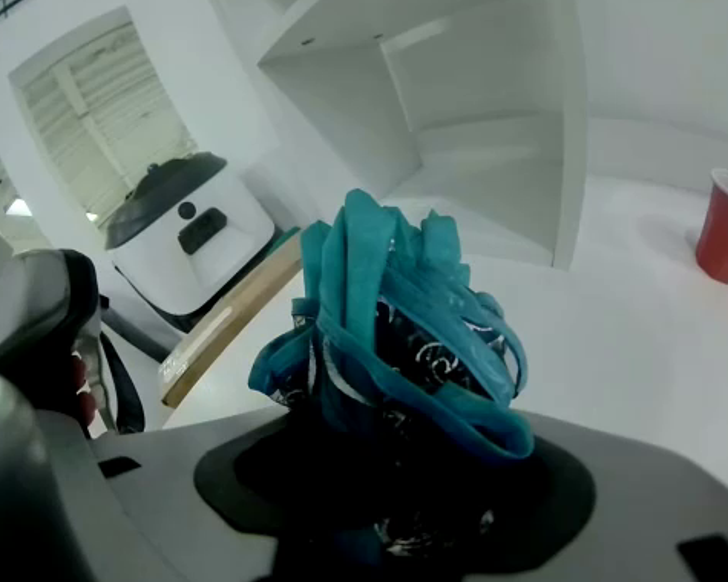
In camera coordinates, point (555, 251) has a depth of 14 cm.
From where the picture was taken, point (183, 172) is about 62 cm away.
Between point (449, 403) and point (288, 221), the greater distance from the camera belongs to point (288, 221).
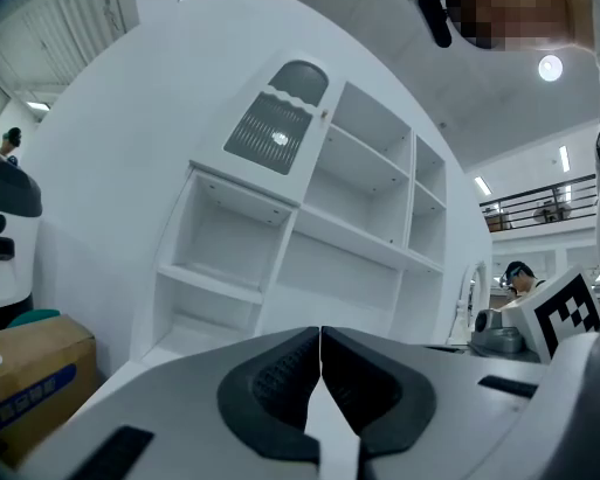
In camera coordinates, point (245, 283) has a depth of 64 cm.
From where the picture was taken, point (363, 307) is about 80 cm away.
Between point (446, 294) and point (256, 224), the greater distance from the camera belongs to point (446, 294).
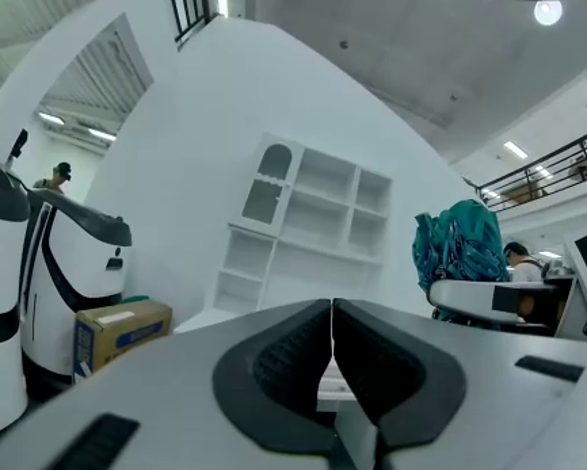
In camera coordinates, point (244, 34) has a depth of 190 cm.
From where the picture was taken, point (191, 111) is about 167 cm away.
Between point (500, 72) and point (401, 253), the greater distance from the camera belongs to point (500, 72).
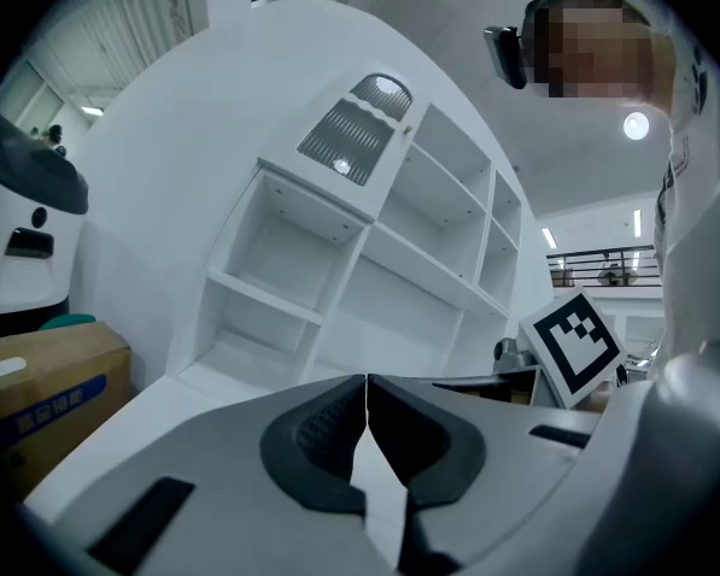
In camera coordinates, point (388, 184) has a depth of 44 cm.
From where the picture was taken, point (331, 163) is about 39 cm away.
